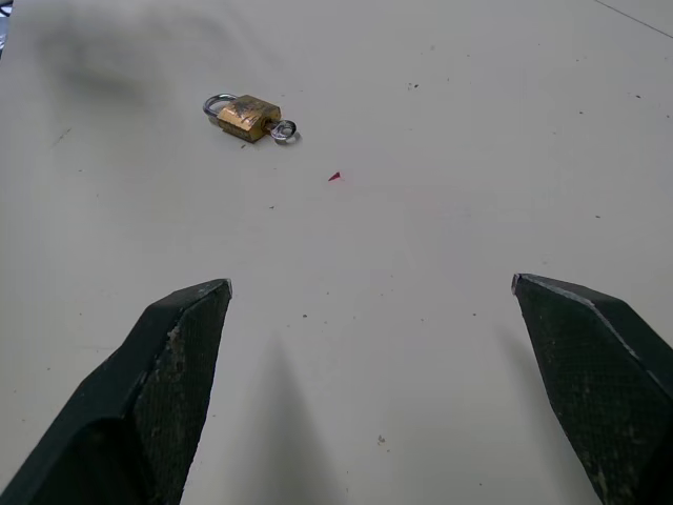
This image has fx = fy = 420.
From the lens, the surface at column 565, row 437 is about 101 mm away.
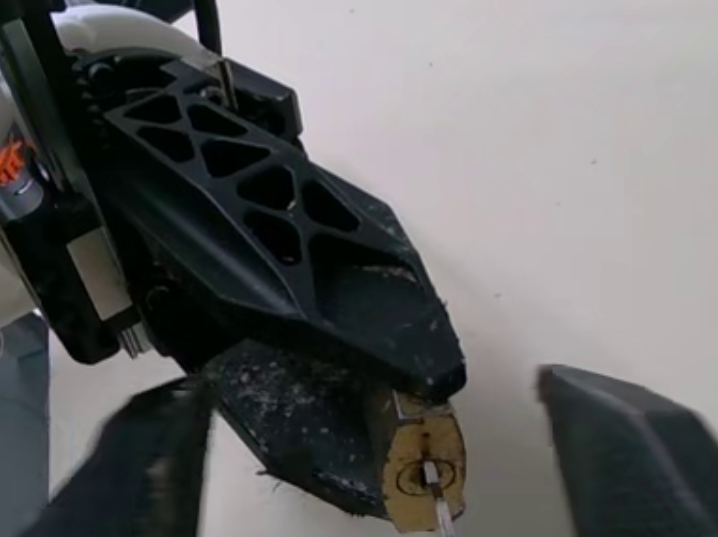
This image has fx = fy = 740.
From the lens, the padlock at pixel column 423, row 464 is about 101 mm away.
